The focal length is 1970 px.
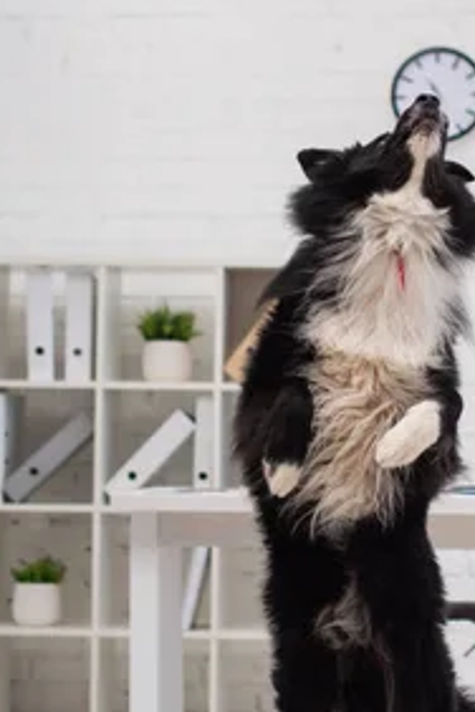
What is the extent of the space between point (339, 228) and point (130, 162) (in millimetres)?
3432

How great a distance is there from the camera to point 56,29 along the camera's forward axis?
256 inches

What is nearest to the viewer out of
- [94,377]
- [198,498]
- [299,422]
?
[299,422]

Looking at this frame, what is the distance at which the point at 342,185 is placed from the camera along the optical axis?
10.2 feet

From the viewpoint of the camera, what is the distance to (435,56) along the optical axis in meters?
6.33

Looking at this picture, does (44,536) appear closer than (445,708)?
No

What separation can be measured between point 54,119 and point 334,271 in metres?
3.54

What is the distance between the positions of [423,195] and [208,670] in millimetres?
3437

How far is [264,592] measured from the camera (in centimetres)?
326

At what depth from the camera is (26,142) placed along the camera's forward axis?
6488 mm

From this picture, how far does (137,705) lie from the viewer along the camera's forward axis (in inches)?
176

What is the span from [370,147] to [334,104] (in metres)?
3.29

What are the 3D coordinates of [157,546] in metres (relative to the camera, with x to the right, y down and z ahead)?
(-0.18, 0.44, 4.56)

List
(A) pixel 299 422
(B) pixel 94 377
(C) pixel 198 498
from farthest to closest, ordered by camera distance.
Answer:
(B) pixel 94 377, (C) pixel 198 498, (A) pixel 299 422

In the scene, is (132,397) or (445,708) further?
(132,397)

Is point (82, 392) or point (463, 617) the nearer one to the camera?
point (463, 617)

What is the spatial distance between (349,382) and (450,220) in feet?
0.99

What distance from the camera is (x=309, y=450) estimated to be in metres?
3.10

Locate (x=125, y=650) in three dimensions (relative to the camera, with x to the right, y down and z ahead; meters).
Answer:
(-0.36, 0.94, 6.29)

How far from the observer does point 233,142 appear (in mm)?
6420

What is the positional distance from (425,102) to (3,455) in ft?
10.7

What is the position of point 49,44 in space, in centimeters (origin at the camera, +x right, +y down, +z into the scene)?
(-62, -102, 650)

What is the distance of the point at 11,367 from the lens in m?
6.49
